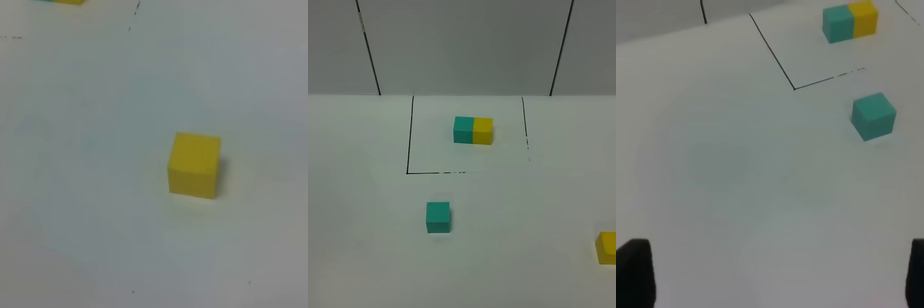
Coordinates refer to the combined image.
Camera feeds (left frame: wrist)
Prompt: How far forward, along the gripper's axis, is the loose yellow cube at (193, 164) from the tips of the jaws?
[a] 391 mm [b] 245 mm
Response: [b]

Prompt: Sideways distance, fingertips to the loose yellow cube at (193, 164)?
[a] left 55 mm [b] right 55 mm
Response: [b]

